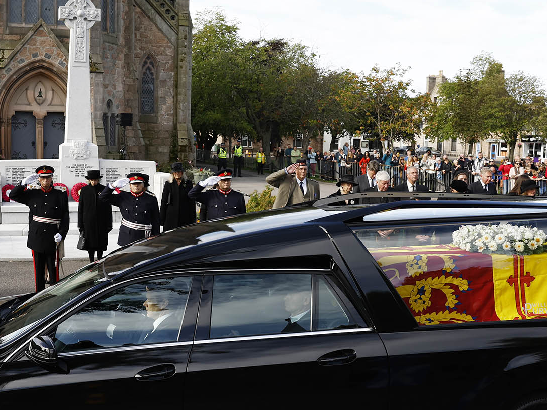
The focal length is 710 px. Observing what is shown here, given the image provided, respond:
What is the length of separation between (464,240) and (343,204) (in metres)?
1.02

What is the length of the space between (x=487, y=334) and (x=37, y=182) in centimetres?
673

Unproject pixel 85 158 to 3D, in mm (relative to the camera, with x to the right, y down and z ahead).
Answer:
(-4638, -1158, 17293)

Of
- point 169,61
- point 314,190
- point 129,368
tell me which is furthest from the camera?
point 169,61

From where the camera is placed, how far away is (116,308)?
4.21 m

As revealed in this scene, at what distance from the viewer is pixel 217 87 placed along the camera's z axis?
160 ft

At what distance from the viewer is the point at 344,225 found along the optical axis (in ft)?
15.2

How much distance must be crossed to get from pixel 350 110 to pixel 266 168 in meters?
6.57

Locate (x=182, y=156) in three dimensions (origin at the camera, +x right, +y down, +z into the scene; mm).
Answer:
(-4365, -2334, 33824)

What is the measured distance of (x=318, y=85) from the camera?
2012 inches

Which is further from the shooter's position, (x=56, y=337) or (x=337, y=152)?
(x=337, y=152)

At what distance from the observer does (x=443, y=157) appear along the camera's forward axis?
124ft

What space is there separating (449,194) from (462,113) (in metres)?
58.6

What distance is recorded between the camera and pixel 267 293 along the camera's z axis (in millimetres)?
4344

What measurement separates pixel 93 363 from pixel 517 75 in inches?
2470

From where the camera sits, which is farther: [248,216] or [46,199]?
[46,199]

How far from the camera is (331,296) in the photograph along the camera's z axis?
4387 mm

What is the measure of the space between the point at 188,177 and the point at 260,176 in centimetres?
1939

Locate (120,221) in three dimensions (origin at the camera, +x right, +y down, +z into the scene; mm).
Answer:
(-3887, 425, 17802)

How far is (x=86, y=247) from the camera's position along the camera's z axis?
33.5 ft

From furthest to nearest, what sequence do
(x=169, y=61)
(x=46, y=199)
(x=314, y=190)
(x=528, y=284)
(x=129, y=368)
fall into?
(x=169, y=61), (x=314, y=190), (x=46, y=199), (x=528, y=284), (x=129, y=368)

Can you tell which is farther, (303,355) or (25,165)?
(25,165)

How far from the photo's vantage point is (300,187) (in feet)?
36.9
